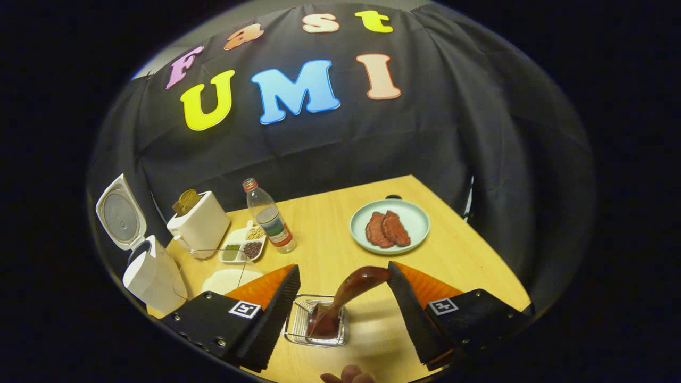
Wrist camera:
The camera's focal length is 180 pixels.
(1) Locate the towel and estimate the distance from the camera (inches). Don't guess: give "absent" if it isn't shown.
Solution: absent
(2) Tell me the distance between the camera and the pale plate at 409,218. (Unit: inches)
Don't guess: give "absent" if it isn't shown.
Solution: 17.0in.
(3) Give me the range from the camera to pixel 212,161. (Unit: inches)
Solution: 25.2in.
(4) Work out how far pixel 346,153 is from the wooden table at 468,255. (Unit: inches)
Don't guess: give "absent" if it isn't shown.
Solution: 25.1in.
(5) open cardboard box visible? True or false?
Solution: False.
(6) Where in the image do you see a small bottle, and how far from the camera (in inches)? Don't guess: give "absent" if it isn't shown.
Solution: 268,218, 14.0in
